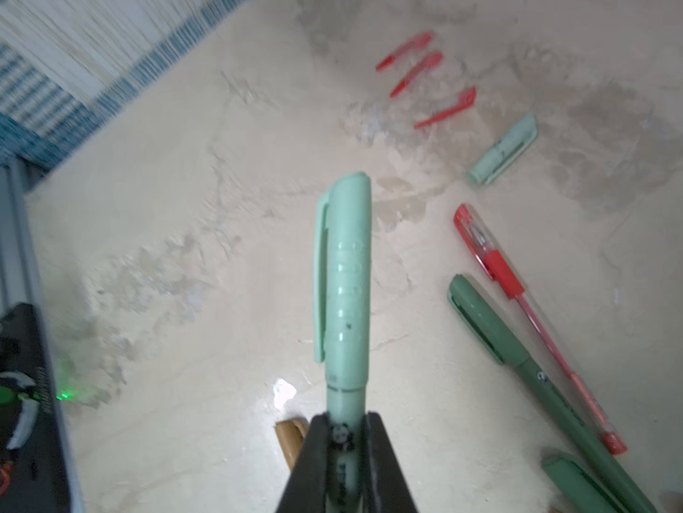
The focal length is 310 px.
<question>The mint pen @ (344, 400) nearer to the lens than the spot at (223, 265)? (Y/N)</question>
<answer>Y</answer>
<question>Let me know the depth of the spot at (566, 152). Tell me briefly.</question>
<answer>The scene depth at the spot at (566, 152) is 8.4 in.</answer>
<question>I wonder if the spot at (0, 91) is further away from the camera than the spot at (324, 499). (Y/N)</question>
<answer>Y</answer>
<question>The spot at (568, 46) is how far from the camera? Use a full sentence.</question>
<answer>Seen from the camera, the spot at (568, 46) lies at a depth of 9.3 in.</answer>
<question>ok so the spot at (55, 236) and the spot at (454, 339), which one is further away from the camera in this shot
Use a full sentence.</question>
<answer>Comparing how far the spot at (55, 236) and the spot at (454, 339) are from the camera, the farther is the spot at (55, 236).</answer>
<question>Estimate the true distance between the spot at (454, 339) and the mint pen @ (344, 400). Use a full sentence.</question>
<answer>The distance from the spot at (454, 339) to the mint pen @ (344, 400) is 5.2 in.</answer>
